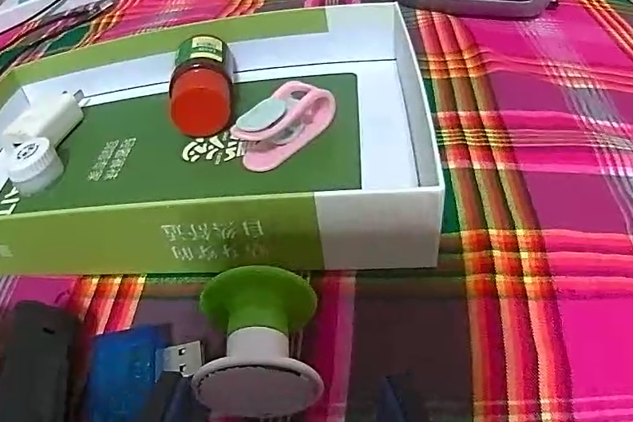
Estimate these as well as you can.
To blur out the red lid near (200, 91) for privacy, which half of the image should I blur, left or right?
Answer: Left
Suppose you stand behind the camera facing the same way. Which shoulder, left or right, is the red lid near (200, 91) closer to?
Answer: Left
